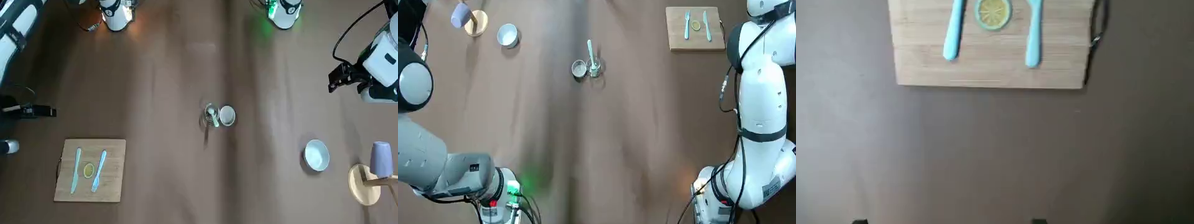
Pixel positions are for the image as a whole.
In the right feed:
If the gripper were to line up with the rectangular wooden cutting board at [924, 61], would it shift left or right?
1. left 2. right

1. left

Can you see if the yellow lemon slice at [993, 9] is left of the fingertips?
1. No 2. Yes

1. No

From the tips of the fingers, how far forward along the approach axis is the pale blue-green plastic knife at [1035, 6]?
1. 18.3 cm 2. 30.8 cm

2. 30.8 cm

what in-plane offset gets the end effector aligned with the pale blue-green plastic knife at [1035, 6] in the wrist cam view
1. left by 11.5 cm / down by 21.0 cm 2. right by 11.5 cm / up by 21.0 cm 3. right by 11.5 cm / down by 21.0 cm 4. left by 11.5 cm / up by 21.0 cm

2. right by 11.5 cm / up by 21.0 cm

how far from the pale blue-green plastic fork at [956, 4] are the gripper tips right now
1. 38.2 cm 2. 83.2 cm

1. 38.2 cm

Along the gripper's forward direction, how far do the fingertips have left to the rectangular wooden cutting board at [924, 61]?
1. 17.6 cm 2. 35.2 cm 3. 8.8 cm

2. 35.2 cm

